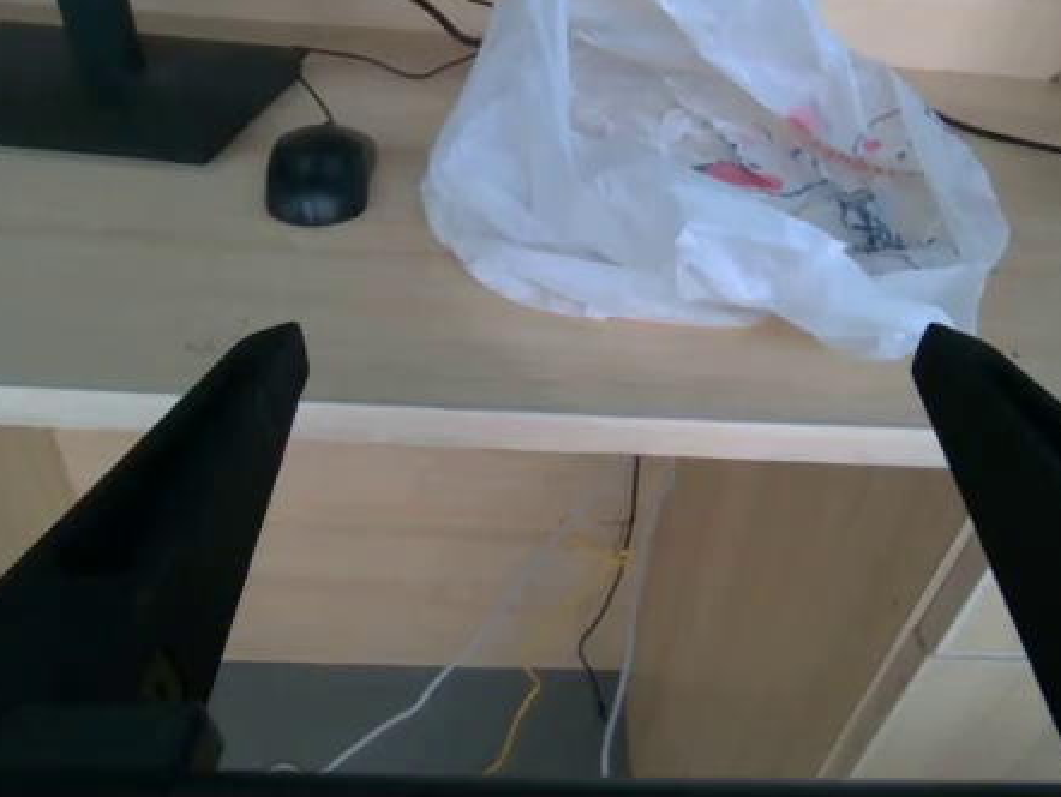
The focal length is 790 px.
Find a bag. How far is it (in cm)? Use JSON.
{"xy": [716, 150], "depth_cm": 49.3}
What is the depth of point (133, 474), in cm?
9.1
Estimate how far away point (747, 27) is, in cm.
47.7
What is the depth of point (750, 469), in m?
0.654
